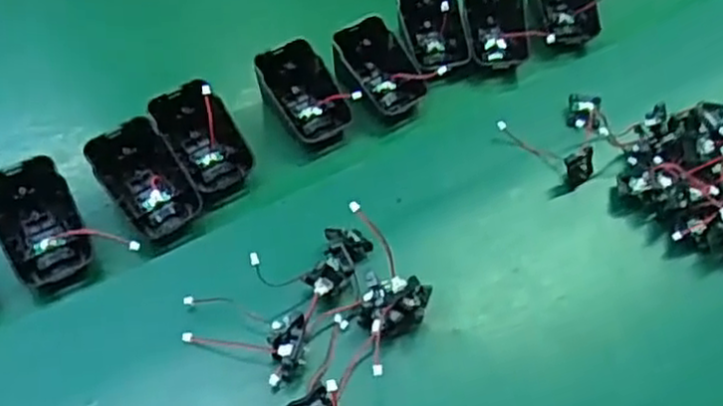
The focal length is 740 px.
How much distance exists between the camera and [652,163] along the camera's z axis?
47.4 cm

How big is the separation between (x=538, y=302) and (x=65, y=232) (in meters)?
0.27

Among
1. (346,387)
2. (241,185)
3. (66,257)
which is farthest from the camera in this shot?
(241,185)

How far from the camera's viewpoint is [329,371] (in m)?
0.39

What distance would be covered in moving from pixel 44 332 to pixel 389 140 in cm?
24.0

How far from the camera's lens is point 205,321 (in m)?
0.40

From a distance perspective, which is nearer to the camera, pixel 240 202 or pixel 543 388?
pixel 543 388

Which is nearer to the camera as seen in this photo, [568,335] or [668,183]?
[568,335]

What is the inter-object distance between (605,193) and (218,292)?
25.1cm

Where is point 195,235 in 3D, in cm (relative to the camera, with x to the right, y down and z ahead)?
(-9.9, 1.9, 44.5)

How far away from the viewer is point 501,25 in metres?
0.56

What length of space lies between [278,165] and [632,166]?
0.23 m

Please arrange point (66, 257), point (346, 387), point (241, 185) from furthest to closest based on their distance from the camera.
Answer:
point (241, 185)
point (66, 257)
point (346, 387)

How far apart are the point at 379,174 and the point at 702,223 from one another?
0.20m

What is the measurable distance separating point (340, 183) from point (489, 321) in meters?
0.13

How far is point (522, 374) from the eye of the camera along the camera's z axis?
1.308 feet

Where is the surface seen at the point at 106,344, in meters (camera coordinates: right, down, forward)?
(-0.135, 0.075, 0.394)

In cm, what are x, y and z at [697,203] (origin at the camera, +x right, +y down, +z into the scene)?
(20.2, 0.0, 44.7)

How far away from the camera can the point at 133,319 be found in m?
0.40

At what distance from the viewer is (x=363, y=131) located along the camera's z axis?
1.656ft

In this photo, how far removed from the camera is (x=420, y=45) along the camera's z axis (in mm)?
547

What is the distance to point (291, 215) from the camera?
0.45 meters

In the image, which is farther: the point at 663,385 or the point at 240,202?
the point at 240,202
